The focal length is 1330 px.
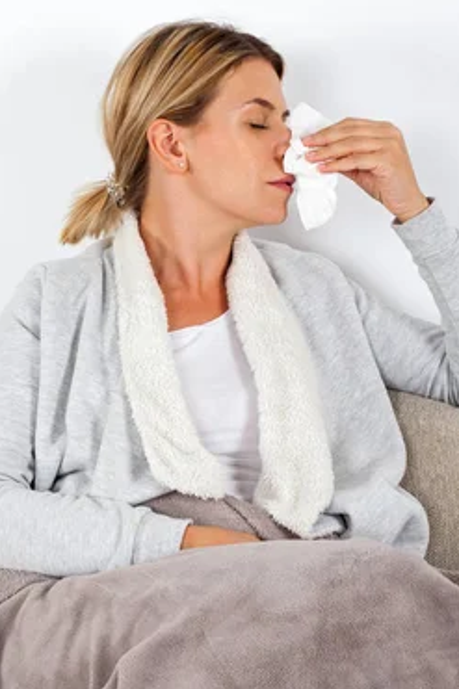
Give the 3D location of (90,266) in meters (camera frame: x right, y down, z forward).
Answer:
(-0.21, -0.12, 2.03)

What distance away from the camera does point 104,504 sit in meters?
1.77

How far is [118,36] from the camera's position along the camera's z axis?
2.26 meters

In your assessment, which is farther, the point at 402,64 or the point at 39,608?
the point at 402,64

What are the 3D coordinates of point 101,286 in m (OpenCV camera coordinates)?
(-0.19, -0.09, 2.01)

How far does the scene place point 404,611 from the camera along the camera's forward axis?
146 cm

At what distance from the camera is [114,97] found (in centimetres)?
205

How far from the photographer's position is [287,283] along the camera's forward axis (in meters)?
2.09

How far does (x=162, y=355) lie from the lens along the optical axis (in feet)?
6.25

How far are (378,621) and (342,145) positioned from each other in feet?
2.50

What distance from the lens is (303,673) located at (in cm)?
143

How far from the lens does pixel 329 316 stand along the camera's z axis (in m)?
2.07

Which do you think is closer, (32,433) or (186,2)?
(32,433)

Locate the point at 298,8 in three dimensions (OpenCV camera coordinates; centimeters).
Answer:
(11, -56, 221)

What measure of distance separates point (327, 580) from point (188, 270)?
2.36 ft

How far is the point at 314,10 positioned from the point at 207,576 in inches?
42.3

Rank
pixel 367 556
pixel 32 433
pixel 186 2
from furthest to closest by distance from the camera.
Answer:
1. pixel 186 2
2. pixel 32 433
3. pixel 367 556

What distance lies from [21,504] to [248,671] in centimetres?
46

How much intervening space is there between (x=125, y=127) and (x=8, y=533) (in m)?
0.66

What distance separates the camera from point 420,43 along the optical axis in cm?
218

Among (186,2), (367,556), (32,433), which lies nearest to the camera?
(367,556)

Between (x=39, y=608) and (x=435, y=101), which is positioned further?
(x=435, y=101)

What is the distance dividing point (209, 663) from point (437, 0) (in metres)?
1.21
